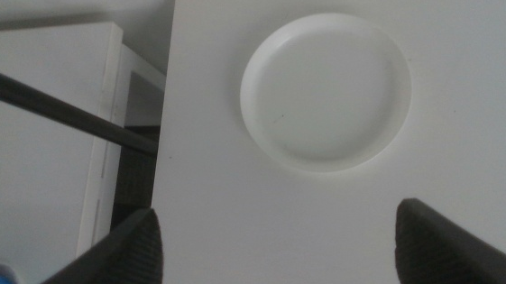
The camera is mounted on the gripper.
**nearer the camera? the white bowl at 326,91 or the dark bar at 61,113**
The dark bar, by the look of it.

